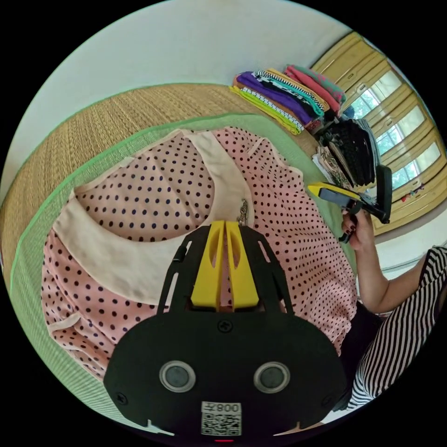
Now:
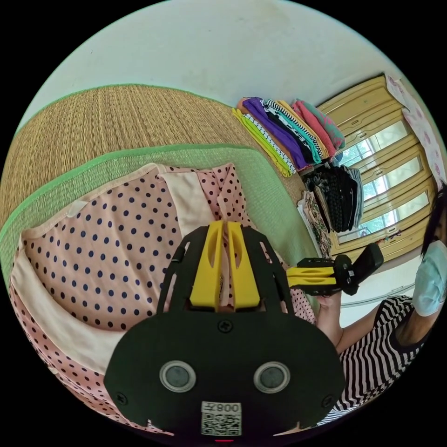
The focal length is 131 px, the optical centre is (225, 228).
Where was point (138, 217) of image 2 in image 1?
[174, 162]
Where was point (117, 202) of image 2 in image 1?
[157, 154]
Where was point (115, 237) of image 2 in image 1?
[159, 174]
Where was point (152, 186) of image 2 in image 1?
[180, 144]
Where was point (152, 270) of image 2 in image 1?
[188, 193]
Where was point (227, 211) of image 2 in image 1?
[244, 156]
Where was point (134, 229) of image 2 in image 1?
[172, 169]
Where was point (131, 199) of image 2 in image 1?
[167, 152]
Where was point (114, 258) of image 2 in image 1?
[159, 188]
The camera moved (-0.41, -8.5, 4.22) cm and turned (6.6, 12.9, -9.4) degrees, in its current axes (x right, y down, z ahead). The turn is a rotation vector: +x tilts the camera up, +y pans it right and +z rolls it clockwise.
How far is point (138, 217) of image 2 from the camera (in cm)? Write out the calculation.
Match in image 1: (174, 162)
Lens distortion: too large to triangulate
Depth ~ 12.9 cm
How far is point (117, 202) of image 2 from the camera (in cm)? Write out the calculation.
Match in image 1: (157, 154)
Lens distortion: too large to triangulate
Depth ~ 11.4 cm
